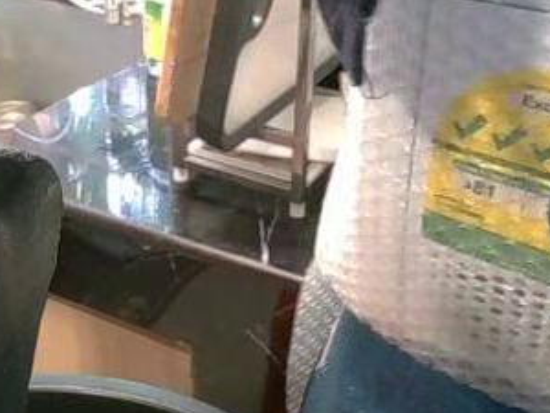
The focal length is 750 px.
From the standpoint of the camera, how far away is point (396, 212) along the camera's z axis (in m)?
0.304

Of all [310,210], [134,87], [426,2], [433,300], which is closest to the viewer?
[426,2]

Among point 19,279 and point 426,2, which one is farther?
point 426,2

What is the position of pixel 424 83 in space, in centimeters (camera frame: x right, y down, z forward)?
(5.3, -4.4, 26.3)

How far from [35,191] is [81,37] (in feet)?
3.092

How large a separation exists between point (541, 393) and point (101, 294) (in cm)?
38.3

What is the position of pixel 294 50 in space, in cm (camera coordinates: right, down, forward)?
(1.3, -11.2, 52.3)

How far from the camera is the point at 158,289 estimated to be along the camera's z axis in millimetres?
572

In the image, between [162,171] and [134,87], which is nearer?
[162,171]

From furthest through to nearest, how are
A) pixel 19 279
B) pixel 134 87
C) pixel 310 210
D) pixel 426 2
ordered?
pixel 134 87
pixel 310 210
pixel 426 2
pixel 19 279

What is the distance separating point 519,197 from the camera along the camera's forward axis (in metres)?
0.266

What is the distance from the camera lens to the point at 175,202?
0.585 metres

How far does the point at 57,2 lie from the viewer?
1.026m

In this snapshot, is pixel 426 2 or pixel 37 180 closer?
pixel 37 180

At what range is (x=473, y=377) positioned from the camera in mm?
326

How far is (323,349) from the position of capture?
43.6cm

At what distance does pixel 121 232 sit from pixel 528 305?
0.349 m

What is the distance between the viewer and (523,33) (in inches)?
9.16

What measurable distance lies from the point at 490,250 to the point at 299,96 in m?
0.280

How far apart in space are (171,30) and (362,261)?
0.730ft

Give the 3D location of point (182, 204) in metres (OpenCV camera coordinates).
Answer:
(-0.075, -0.002, 0.585)

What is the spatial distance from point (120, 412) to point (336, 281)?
118 millimetres

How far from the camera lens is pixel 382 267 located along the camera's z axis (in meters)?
0.327
